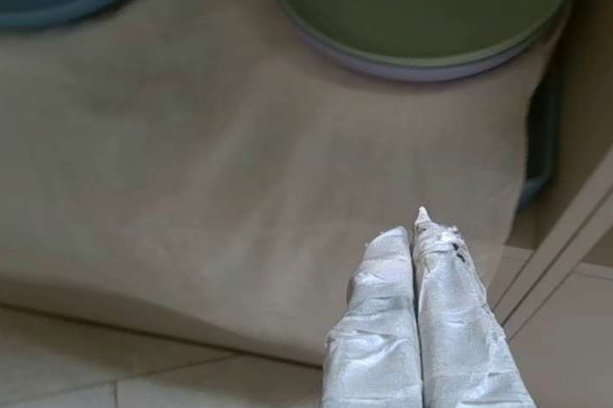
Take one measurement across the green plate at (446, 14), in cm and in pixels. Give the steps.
Actual span ≈ 16.3 cm
Opposite edges: (289, 14), (552, 14)
Apparent span = 552 - 289 = 263 px
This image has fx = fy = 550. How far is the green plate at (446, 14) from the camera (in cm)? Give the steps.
Distance = focal length · actual span / apparent span = 550 · 16.3 / 263 = 34.1 cm
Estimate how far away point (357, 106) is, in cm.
34.5
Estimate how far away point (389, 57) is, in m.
0.33
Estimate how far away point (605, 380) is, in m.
0.59
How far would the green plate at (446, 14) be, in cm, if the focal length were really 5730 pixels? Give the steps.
Distance = focal length · actual span / apparent span = 5730 · 16.3 / 263 = 355.1 cm
